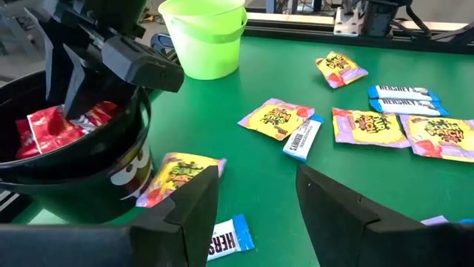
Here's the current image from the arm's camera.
Question: To slide the black bucket at (88, 178) toward the centre of the photo, which side of it should I push, right or left?
Answer: left

Question: Suppose the wrist-camera picture is spun 180 degrees. Of the white-and-blue bar at (230, 237) or the yellow-and-pink packet at (178, 174), which ends up closer to the image's top?
Answer: the white-and-blue bar

Question: To move the black bucket at (88, 178) away from the middle of the image, do I slide it left or right?
Answer: left

